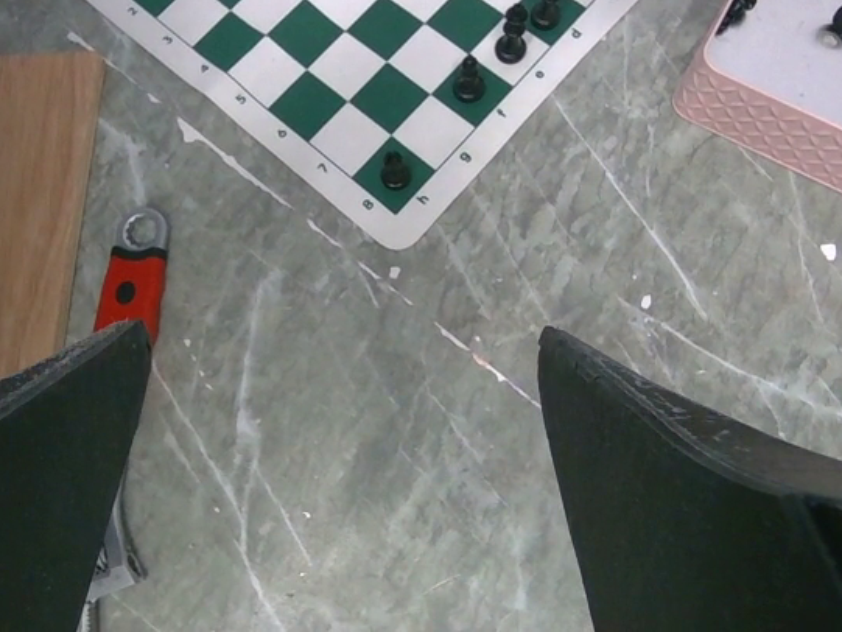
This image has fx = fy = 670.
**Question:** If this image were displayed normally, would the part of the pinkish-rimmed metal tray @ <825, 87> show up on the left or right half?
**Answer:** Right

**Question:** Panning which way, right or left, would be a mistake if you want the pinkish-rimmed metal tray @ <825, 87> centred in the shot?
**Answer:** Left

